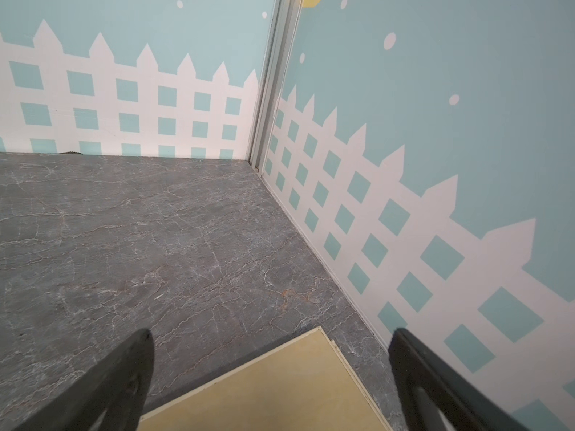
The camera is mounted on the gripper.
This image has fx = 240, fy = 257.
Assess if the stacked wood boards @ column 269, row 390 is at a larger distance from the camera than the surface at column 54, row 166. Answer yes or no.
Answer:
No.
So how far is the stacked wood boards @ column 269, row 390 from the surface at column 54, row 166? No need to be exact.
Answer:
The stacked wood boards @ column 269, row 390 and the surface at column 54, row 166 are 411 millimetres apart.
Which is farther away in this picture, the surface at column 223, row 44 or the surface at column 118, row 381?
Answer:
Checking the surface at column 223, row 44 against the surface at column 118, row 381, the farther from the camera turns out to be the surface at column 223, row 44.
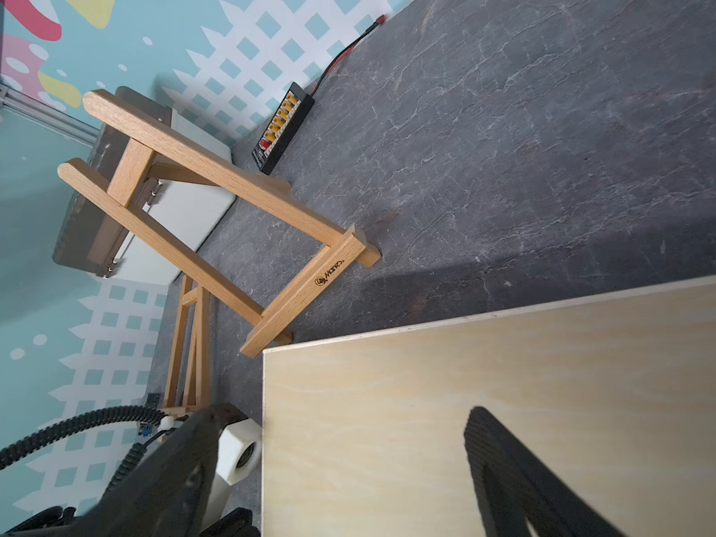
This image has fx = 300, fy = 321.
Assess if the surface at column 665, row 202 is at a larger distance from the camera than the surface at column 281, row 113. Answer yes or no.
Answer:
No.
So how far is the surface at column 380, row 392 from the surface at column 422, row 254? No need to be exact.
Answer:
The surface at column 380, row 392 and the surface at column 422, row 254 are 148 millimetres apart.
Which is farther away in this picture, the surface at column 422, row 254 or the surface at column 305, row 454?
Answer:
Checking the surface at column 422, row 254 against the surface at column 305, row 454, the farther from the camera turns out to be the surface at column 422, row 254.
